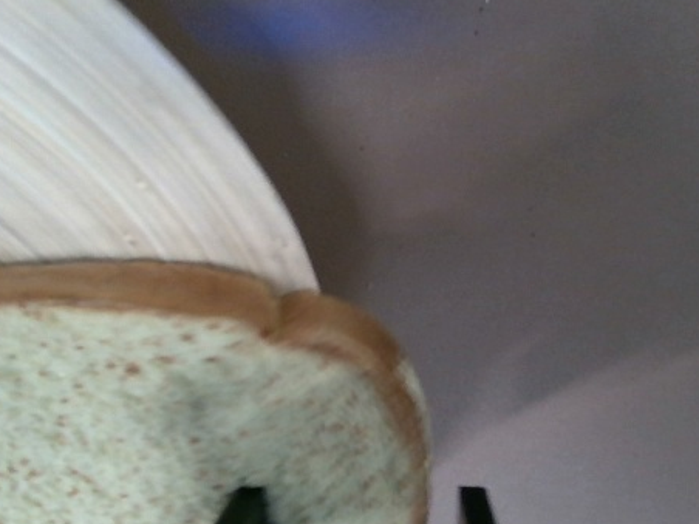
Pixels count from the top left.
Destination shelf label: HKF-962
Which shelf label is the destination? HKF-962
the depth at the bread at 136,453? 144 mm
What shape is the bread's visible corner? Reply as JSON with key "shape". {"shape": "rounded"}
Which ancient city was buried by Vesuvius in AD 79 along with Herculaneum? Pompeii was buried along with Herculaneum when Vesuvius erupted in AD 79.
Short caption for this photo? Sliced bread by a pale round-edged object
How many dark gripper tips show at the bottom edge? Two dark gripper tips show at the bottom edge.
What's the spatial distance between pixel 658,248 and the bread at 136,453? 153 mm
